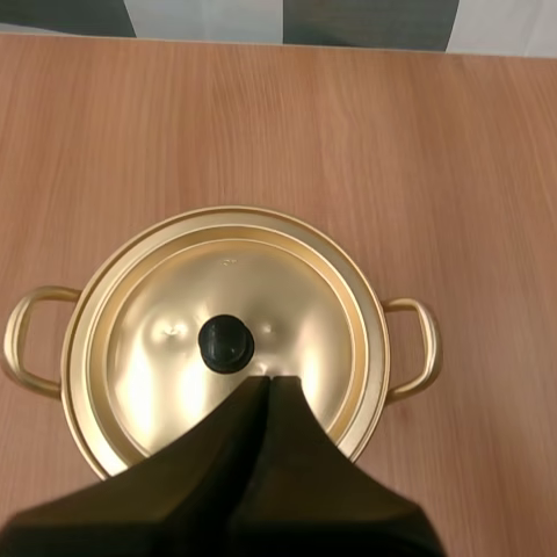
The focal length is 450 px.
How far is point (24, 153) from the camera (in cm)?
34.5
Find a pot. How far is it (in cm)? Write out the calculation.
Position in the image: (80, 368)
Endpoints: (4, 354), (434, 322)
Apparent size = sqrt((434 - 4)**2 + (354 - 322)**2) = 431 px
Actual size ~ 20.7 cm
Depth = focal length * actual size / apparent size = 450 * 20.7 / 431 = 21.6 cm
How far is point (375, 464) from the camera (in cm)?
29.2
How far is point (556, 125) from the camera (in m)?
0.411
